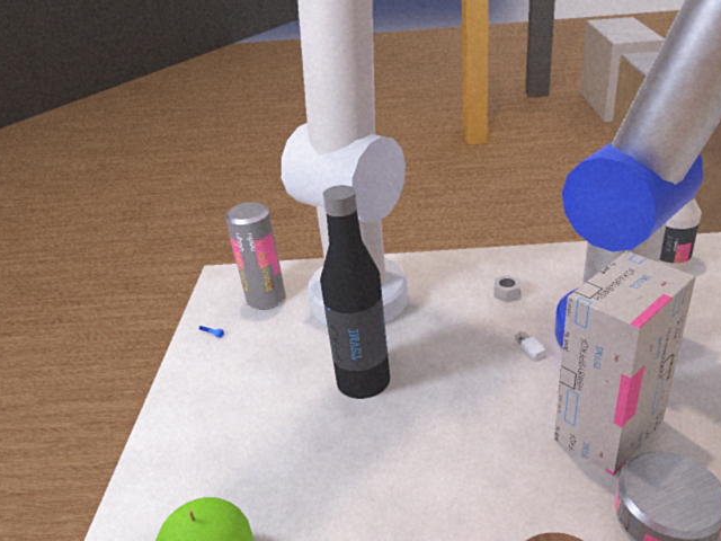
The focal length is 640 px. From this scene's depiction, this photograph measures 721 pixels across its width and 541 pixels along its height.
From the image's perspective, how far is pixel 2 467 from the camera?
5.238ft

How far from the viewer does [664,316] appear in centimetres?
50.6

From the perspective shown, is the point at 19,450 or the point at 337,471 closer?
the point at 337,471

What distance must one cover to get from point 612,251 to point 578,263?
23.2cm

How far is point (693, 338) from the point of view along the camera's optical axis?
28.01 inches

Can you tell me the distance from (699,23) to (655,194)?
5.70 inches

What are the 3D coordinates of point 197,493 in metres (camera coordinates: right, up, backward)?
(-0.152, -0.208, -0.608)

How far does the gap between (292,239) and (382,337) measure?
1755 millimetres

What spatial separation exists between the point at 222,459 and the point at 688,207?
0.619 m

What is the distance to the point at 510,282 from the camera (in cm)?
81.9

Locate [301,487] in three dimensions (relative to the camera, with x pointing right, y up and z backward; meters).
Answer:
(-0.055, -0.202, -0.600)

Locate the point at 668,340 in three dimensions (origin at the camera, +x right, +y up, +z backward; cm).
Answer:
(26.4, -6.0, -53.7)

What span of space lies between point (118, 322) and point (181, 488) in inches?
61.14

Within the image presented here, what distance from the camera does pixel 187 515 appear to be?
0.505 metres

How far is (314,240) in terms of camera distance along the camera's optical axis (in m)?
2.364

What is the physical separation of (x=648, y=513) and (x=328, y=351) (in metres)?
0.386

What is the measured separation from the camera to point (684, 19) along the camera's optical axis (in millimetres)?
496

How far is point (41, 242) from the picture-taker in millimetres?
2554

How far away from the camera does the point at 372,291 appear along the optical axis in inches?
24.49
